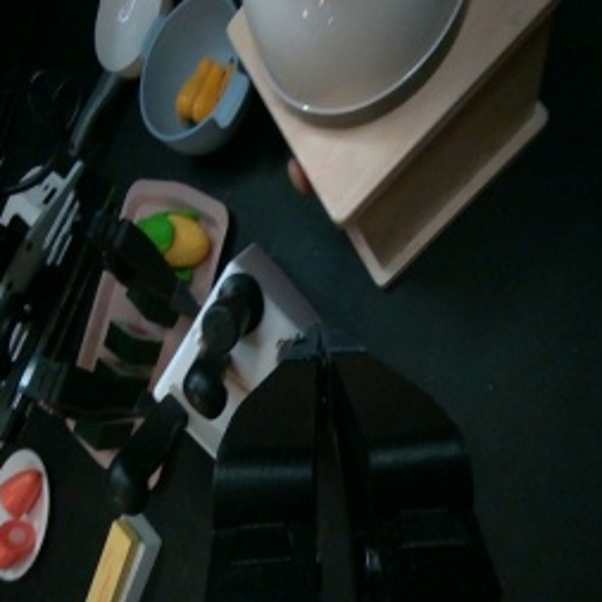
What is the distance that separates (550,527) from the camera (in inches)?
8.92

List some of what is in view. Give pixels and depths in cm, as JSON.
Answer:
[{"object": "pink tray", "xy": [210, 208], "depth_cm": 37.8}, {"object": "grey bowl", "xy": [391, 91], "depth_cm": 17.9}]

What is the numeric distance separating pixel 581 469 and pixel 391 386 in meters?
0.208

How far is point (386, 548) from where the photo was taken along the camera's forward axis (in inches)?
2.71

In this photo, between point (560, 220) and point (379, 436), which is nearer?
point (379, 436)

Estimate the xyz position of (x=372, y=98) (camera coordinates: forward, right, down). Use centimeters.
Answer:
(18.2, 3.5, -7.5)

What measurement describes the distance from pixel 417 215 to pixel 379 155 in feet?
0.253

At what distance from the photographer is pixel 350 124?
0.651 ft

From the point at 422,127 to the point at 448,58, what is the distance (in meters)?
0.028

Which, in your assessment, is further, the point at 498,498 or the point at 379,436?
the point at 498,498

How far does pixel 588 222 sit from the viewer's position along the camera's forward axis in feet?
0.805

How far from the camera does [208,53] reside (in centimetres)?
40.8

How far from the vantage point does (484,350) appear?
26.0cm

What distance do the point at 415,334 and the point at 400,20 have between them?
0.556ft

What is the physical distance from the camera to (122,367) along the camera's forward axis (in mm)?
365

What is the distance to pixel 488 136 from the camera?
0.785 ft

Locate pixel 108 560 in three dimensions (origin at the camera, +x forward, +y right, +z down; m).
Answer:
(0.339, -0.175, 0.177)
